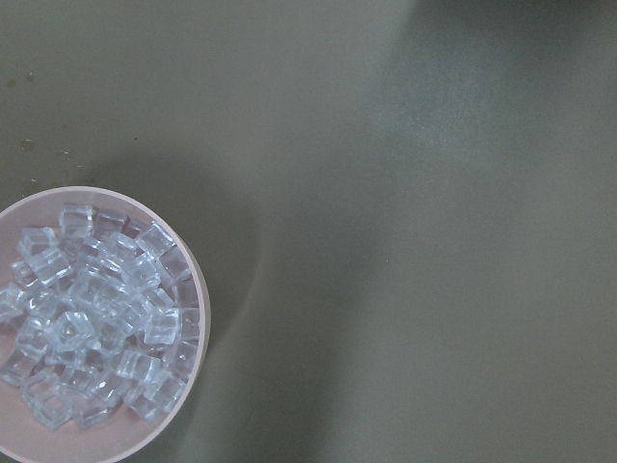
From where this photo was taken, how far away is the point at <103, 309> (cm)? Leave out the unit.
Answer:
35.4
How far away from the viewer does the point at <143, 251> sit (cm)? Leave out the unit.
Answer:
35.2
Which one is closer to the lens, the point at <9, 65> or the point at <83, 420>, in this image?
Answer:
point at <83, 420>
Find the depth of the point at <546, 207>. Use cm. Leave out the unit.
Answer:
38.4
